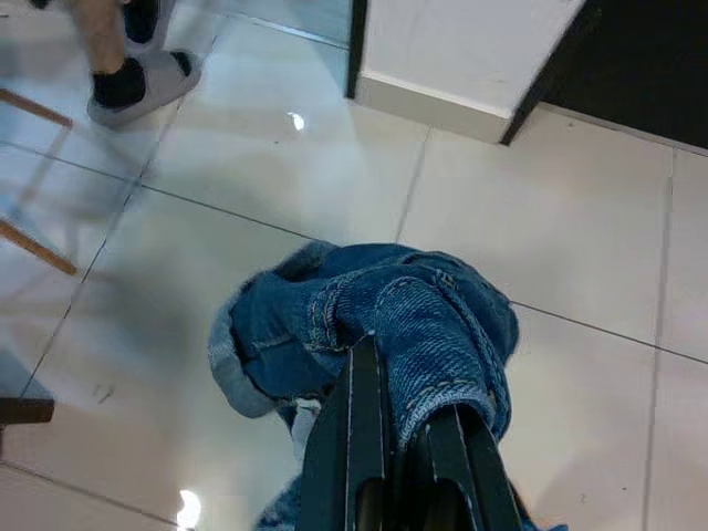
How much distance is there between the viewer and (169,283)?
86.5cm

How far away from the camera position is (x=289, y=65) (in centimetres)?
99.7

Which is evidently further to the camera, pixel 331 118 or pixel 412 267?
pixel 331 118

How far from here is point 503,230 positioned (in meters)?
0.91

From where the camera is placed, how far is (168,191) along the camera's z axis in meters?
0.91

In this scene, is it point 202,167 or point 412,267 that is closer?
point 412,267

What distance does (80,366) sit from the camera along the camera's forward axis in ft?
2.71

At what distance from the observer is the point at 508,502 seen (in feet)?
0.21

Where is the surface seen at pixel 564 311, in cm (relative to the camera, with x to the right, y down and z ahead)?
(39.8, 9.2, 87.6)

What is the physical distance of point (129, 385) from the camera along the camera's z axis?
82.3 cm

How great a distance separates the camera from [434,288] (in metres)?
0.11

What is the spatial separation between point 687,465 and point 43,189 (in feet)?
4.40

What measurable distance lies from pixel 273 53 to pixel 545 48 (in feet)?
1.90

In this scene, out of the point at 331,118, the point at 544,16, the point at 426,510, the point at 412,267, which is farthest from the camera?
the point at 331,118

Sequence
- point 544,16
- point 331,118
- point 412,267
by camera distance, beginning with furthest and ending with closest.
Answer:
point 331,118 > point 544,16 > point 412,267

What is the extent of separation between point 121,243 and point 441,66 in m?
0.70

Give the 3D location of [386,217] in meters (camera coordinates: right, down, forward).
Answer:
(0.053, -0.094, 0.906)

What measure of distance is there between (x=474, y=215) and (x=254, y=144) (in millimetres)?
477

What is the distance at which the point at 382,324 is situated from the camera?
3.88 inches

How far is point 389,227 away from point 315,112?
0.30 metres

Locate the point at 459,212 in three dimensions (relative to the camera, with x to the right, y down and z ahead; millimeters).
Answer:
(202, -105, 918)

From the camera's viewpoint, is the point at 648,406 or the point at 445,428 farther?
the point at 648,406

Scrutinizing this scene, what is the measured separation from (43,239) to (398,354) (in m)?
1.01
